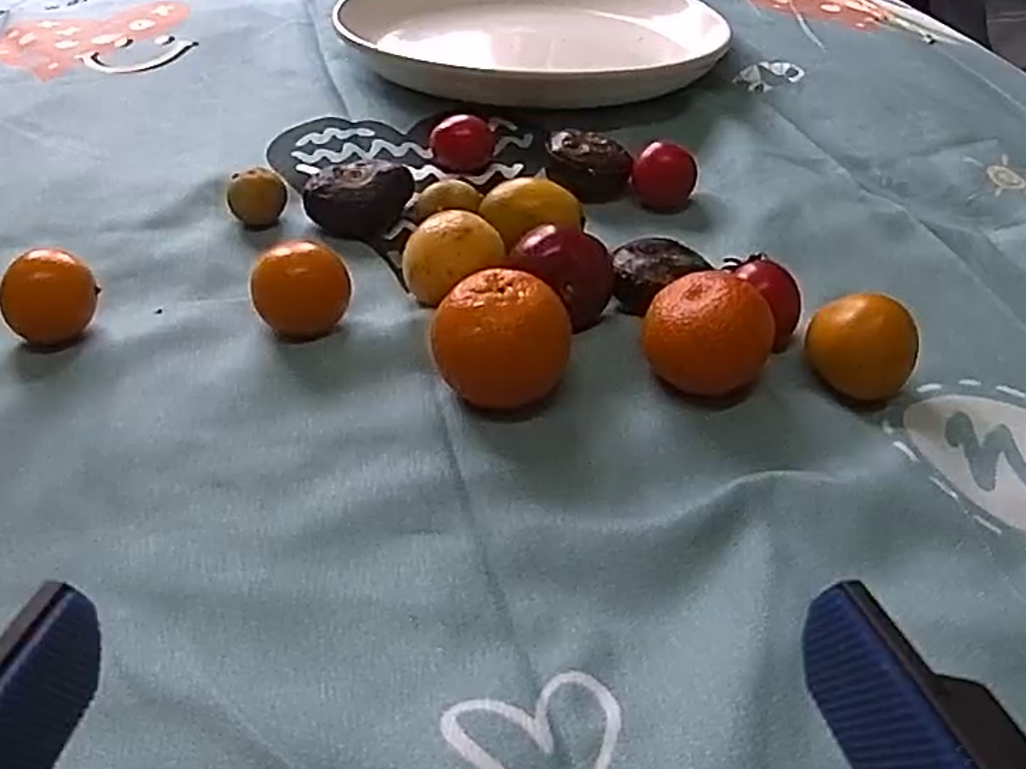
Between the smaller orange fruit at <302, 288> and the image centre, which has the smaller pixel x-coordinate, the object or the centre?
the object
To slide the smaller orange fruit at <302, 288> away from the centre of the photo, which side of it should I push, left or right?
right
